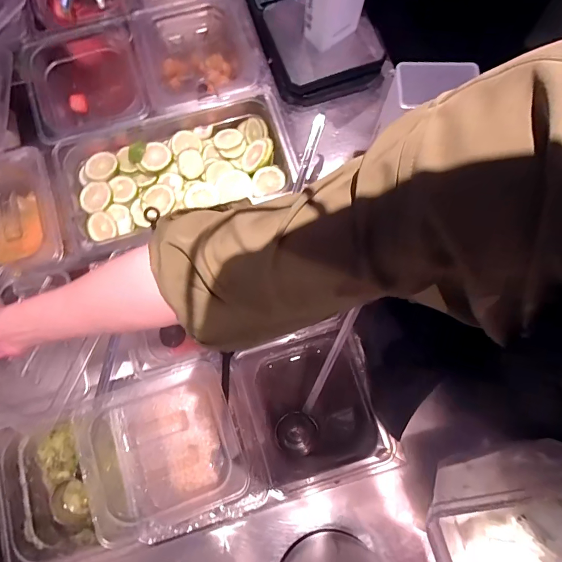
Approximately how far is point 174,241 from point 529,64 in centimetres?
21.0

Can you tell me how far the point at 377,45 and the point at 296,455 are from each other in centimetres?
56.5

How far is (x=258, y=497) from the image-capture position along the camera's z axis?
43.7cm

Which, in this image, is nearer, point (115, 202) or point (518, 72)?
point (518, 72)

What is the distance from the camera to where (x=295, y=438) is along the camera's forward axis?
1.695 feet

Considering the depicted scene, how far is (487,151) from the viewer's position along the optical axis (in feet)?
0.52

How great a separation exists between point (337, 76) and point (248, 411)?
0.47 m

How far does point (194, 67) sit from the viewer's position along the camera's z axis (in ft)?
1.97

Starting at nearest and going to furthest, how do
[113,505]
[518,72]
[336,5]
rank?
[518,72], [113,505], [336,5]

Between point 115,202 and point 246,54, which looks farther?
point 246,54

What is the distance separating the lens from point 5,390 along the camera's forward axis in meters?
0.45

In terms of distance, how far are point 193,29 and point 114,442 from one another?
0.58 meters

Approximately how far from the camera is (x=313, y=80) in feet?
1.72

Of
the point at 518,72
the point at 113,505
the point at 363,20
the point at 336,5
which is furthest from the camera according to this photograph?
the point at 363,20

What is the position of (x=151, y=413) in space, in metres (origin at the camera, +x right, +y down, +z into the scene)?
(-0.161, 0.164, 0.461)

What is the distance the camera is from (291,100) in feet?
1.78

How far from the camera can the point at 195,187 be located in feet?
1.74

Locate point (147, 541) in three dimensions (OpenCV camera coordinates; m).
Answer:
(-0.149, 0.290, 0.413)

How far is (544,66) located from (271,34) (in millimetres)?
476

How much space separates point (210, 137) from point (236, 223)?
0.35 meters

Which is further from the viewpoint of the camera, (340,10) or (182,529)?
(340,10)

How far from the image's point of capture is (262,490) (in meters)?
0.44

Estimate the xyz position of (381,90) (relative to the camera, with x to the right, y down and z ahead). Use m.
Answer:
(0.147, -0.279, 0.567)
